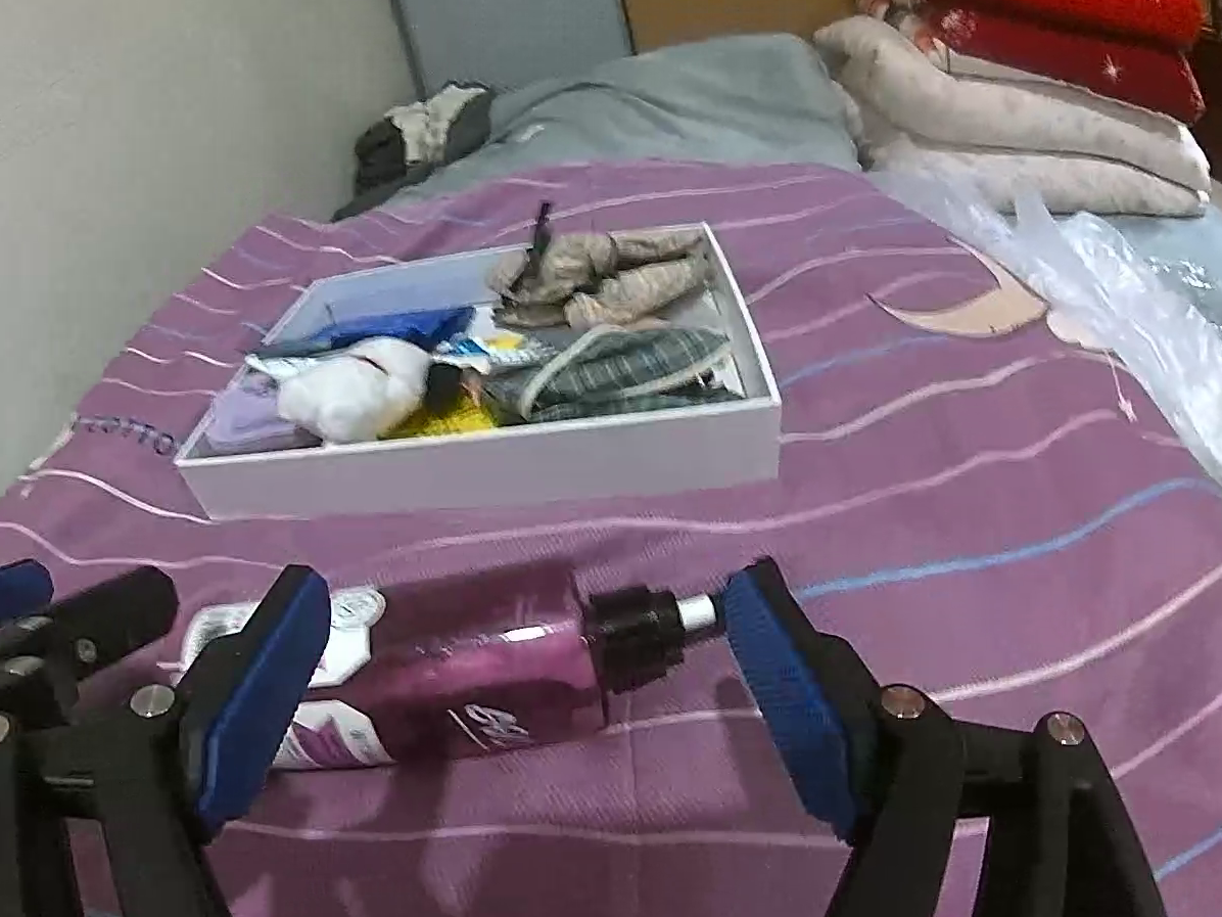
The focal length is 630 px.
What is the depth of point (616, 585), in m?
0.200
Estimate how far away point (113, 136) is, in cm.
48.9
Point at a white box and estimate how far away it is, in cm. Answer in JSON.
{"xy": [713, 445], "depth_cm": 21.9}
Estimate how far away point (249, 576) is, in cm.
22.3
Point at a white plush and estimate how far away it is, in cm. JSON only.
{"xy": [367, 390], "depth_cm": 24.7}
